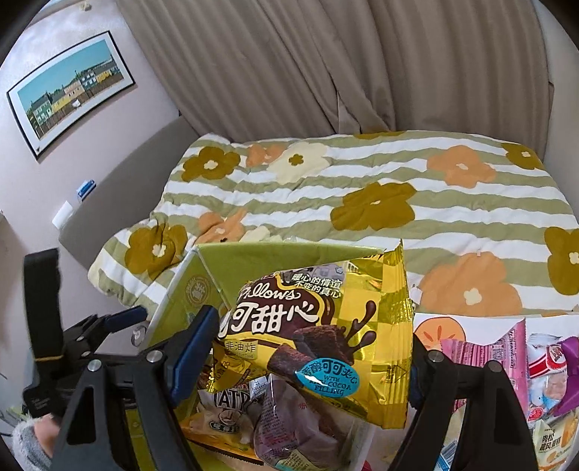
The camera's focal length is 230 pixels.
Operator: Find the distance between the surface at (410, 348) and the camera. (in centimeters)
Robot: 7.1 centimeters.
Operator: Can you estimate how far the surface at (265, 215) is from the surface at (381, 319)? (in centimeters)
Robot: 76.3 centimeters.
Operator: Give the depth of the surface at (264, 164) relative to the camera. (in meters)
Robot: 1.063 meters.
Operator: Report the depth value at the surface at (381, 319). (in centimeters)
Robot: 8.4 centimeters.
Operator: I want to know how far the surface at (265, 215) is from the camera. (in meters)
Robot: 0.830 meters.
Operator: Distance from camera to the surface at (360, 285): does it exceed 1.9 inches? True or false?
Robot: True.
